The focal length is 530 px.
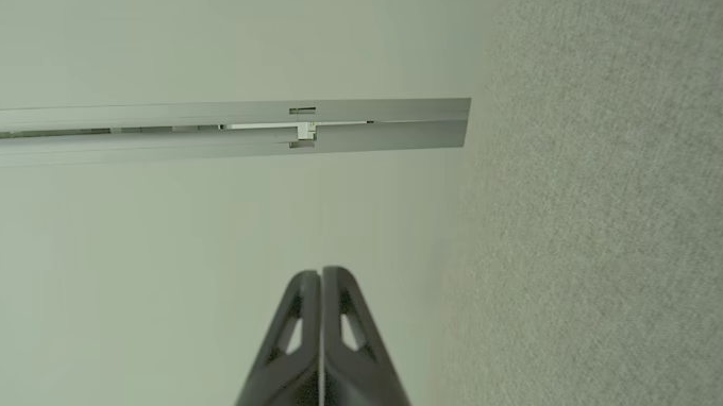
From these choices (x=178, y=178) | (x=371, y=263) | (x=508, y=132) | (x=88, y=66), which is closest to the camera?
(x=508, y=132)

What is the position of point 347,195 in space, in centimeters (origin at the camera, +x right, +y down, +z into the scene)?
(-2.2, -1.1, 79.5)

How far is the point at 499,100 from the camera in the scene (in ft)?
1.130

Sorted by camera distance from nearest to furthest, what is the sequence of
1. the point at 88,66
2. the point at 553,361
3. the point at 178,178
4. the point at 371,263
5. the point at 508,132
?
the point at 553,361 < the point at 508,132 < the point at 88,66 < the point at 178,178 < the point at 371,263

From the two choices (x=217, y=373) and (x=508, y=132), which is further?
(x=217, y=373)

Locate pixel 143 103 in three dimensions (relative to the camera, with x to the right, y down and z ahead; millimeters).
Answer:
(-291, -134, 687)

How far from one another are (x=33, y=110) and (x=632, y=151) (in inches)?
27.88

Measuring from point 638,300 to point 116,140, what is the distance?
26.61 inches

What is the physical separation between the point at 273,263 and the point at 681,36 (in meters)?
0.706

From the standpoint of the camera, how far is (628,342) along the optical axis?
211 millimetres

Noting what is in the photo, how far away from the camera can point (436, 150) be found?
2.569 ft

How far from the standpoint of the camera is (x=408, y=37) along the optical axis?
693 mm

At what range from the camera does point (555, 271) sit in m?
0.265

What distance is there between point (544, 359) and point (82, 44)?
0.639 meters

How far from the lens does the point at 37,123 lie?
2.192ft

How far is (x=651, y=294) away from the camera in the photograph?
200 millimetres

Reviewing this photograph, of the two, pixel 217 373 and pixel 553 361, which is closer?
pixel 553 361

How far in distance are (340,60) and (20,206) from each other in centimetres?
50.2

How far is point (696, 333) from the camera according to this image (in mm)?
179

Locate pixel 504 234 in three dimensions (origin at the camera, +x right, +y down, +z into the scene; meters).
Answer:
(0.086, 0.019, 0.328)

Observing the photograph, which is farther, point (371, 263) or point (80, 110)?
point (371, 263)

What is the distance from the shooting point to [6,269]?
2.482ft

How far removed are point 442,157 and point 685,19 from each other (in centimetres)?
60.4
